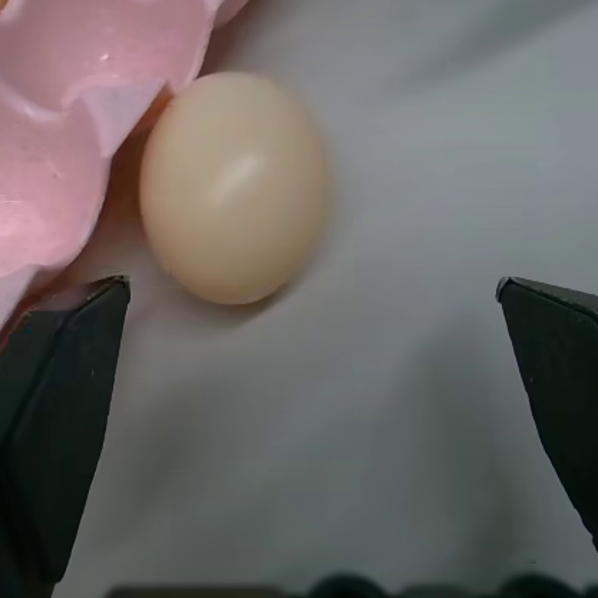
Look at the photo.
Q1. I'd like to know the width of the tan-orange egg @ 237,175. Give it in cm. Roughly is fine.
A1. 4 cm

Q2. I'd like the distance from the camera to the tan-orange egg @ 237,175. Give it in cm. Roughly is fine.
A2. 11 cm

